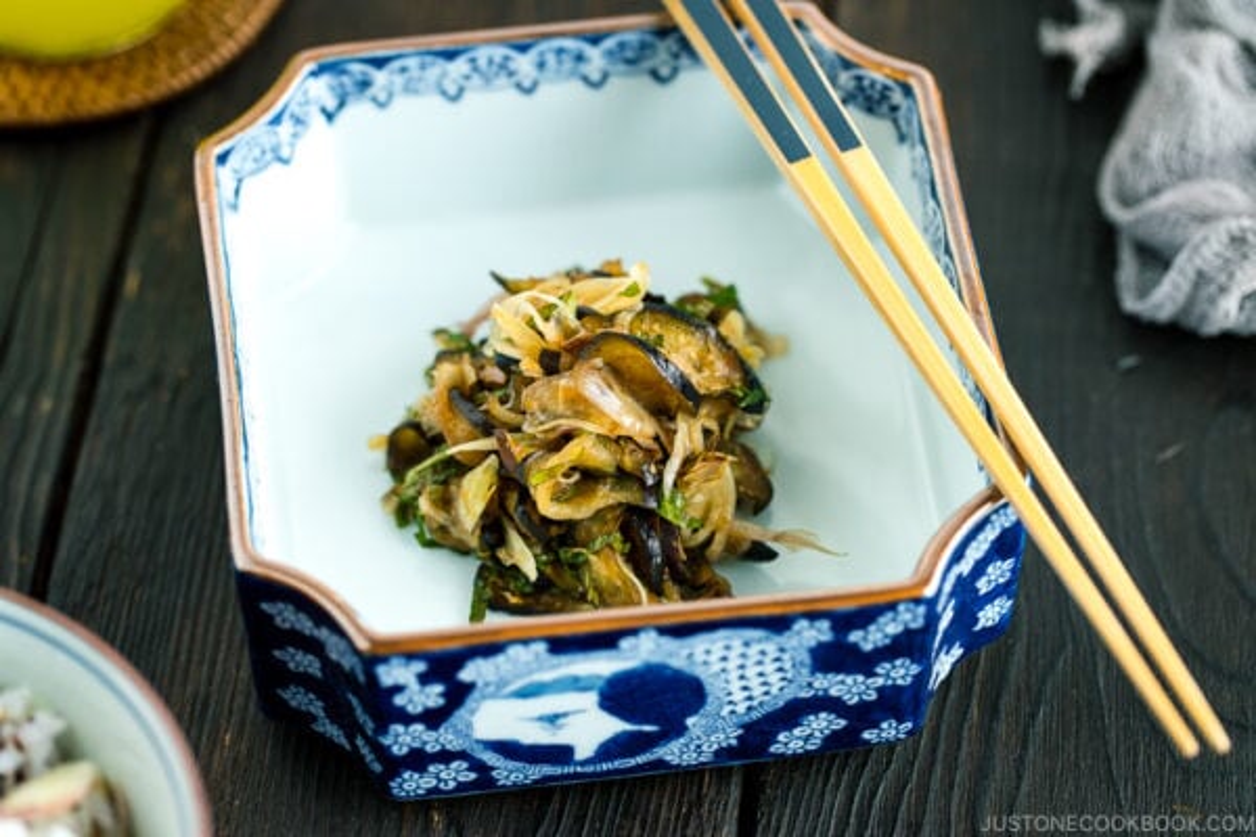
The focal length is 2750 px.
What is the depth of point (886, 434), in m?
0.560
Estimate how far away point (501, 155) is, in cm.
59.5
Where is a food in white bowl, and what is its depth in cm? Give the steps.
Position in the image: (593, 444)
Edges: (392, 486), (765, 411)
Apparent size = √((765 - 392)² + (486 - 411)²) = 380 px
True size ≈ 7.3 cm
Depth = focal length × true size / apparent size = 2750 × 7.3 / 380 = 52.8 cm
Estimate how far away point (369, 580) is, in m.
0.542
